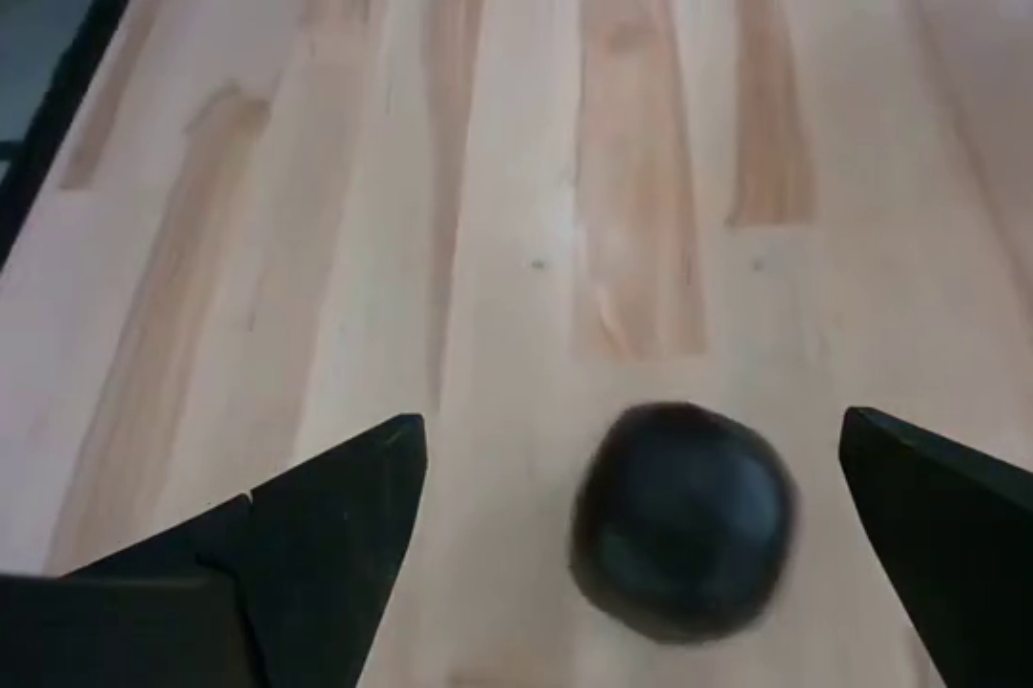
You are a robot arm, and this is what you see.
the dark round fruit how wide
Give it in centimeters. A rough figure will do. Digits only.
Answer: 5
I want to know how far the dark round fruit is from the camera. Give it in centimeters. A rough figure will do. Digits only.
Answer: 14
